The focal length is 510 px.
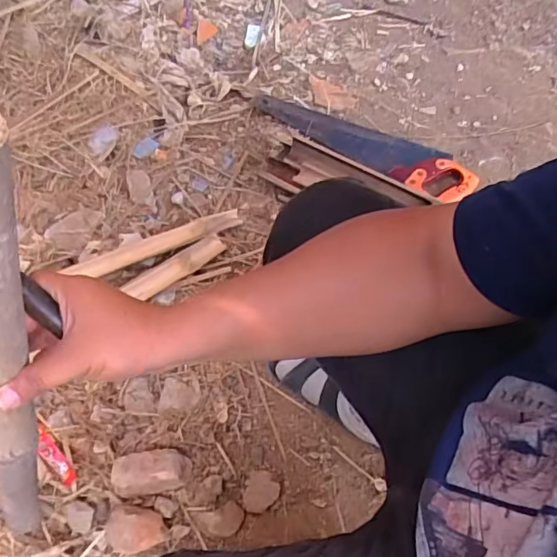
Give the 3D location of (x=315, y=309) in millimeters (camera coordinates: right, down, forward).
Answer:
(30, 25, 410)

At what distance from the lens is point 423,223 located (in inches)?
15.71

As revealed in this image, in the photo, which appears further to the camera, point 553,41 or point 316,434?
point 553,41

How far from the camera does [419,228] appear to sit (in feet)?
1.31

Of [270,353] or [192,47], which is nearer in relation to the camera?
[270,353]

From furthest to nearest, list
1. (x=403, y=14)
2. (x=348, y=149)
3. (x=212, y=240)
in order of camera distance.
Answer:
(x=403, y=14)
(x=348, y=149)
(x=212, y=240)

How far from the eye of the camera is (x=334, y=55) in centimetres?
136.0

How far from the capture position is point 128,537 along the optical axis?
737mm

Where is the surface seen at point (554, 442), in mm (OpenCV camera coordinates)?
(177, 105, 319)

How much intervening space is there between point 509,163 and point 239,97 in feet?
2.17

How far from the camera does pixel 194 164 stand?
1.10 m

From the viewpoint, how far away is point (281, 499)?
2.605 ft

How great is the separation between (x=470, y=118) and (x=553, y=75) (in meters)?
0.34

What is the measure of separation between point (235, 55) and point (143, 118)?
1.093 ft

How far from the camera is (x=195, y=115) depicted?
1232 mm

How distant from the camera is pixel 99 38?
1273 mm

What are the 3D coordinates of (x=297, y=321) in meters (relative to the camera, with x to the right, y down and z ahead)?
(0.016, 0.034, 0.411)

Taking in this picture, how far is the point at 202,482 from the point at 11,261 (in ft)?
1.97

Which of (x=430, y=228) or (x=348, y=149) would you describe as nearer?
(x=430, y=228)

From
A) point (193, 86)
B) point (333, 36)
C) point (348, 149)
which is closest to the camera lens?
point (348, 149)

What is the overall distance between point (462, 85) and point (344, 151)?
0.44 m

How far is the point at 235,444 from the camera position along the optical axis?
2.706ft

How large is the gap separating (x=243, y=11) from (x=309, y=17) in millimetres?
194
